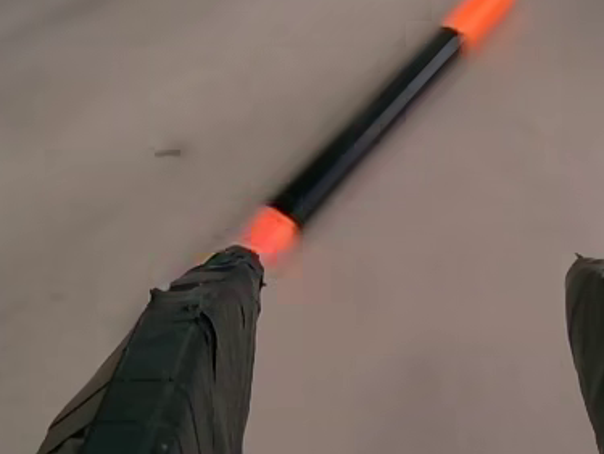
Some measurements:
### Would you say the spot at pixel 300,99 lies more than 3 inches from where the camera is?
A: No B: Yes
B: Yes

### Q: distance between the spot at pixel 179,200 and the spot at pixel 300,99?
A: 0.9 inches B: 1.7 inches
B: 1.7 inches

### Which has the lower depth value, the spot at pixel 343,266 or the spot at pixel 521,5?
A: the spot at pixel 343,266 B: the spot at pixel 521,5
A: the spot at pixel 343,266

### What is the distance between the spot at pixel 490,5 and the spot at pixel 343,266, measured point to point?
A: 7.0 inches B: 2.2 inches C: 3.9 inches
C: 3.9 inches

